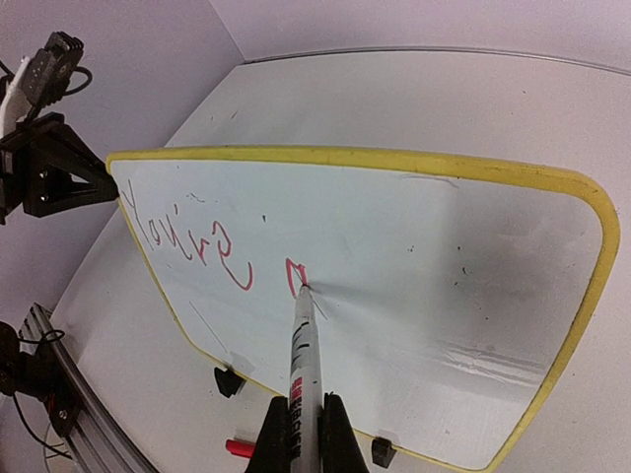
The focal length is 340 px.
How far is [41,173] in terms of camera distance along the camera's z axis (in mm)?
204

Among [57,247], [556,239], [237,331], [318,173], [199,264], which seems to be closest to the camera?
[556,239]

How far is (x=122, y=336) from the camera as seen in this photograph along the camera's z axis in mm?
408

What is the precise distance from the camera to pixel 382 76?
0.49m

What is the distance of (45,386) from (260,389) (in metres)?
0.36

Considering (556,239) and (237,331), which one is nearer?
(556,239)

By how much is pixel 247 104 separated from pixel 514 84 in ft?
1.51

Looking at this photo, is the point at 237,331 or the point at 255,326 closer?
the point at 255,326

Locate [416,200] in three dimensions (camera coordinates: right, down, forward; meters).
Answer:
(0.034, -0.012, 0.105)

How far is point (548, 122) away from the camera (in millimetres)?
327

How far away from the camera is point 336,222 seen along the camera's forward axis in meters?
0.13

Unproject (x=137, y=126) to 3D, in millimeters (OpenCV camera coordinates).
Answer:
(-350, -226, 609)

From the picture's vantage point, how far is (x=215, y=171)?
0.510 ft

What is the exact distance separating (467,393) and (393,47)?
2.021 ft

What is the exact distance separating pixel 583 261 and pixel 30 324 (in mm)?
765

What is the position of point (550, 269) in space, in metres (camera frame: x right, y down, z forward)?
(0.076, 0.010, 0.088)

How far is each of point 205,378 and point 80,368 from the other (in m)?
0.26

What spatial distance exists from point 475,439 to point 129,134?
2.353 ft

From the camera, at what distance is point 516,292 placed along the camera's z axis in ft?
0.33

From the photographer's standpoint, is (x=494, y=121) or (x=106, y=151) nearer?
(x=494, y=121)

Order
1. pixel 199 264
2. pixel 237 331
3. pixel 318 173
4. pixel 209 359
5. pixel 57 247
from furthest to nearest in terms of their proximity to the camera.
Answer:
pixel 57 247
pixel 209 359
pixel 237 331
pixel 199 264
pixel 318 173

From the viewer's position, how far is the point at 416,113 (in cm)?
41.7

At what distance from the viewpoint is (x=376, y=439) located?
0.698 feet
